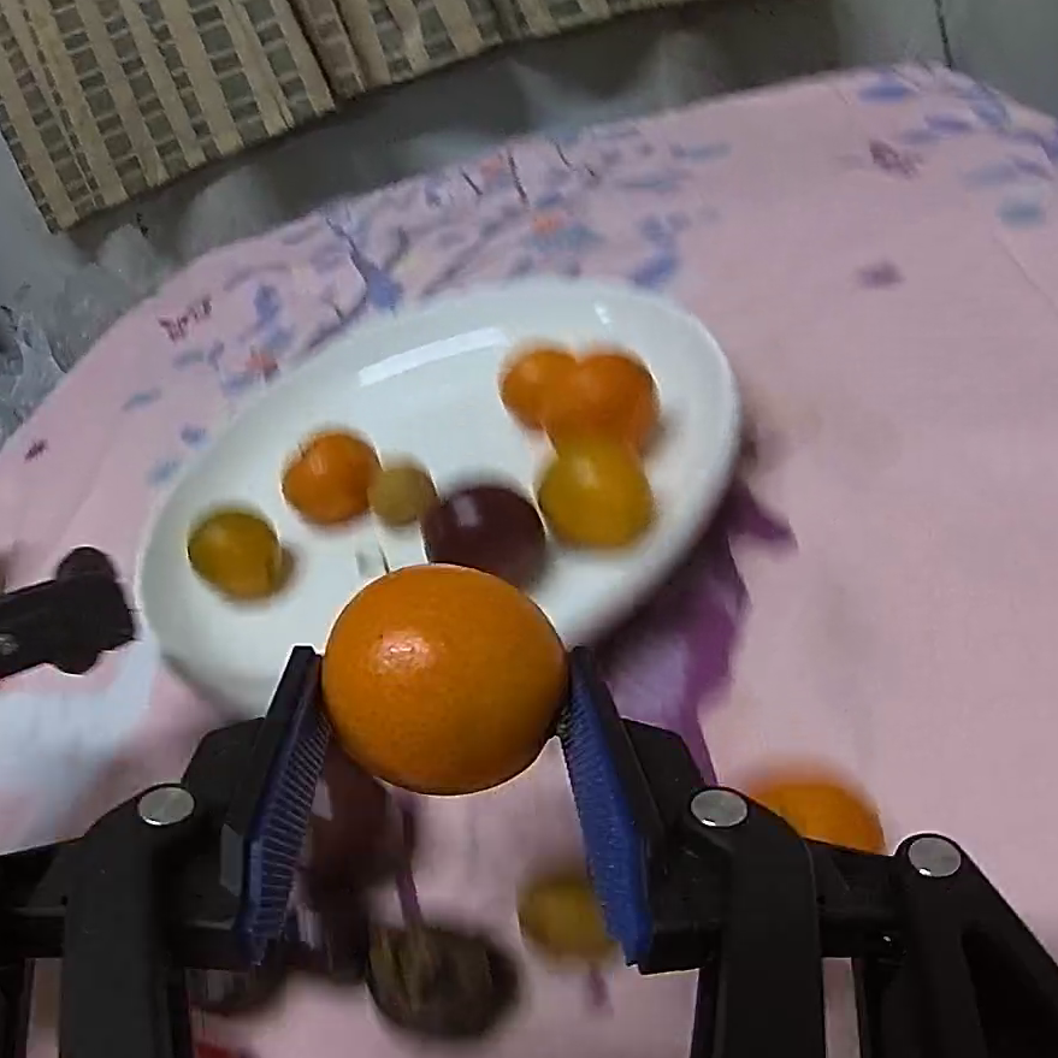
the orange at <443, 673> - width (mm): 37
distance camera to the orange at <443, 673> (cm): 10.5
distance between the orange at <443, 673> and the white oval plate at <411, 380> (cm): 29.2
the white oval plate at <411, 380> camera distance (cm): 38.5
